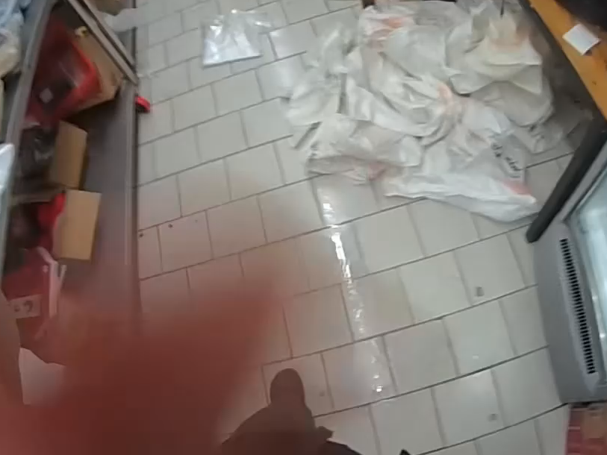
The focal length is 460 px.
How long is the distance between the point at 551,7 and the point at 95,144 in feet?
5.786

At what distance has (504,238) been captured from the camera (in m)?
1.529

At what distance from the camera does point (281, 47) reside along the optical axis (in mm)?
1985

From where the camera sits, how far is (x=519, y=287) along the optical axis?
4.645ft

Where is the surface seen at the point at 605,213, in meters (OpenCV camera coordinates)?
(0.793, -0.035, 1.015)

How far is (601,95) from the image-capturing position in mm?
788

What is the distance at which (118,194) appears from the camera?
1696 millimetres

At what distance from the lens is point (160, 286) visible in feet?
5.873

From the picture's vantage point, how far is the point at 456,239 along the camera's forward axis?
151.1cm

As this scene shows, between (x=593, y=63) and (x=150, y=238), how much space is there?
5.720ft

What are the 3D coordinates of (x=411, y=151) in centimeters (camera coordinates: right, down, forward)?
(37.5, -26.0, 155.2)

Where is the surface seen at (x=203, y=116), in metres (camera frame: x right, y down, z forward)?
(-0.435, -0.489, 1.951)

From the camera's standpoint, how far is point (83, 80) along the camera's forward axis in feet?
5.369

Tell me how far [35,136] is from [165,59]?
819 millimetres

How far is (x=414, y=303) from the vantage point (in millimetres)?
1410

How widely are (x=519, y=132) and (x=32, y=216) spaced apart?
5.738ft
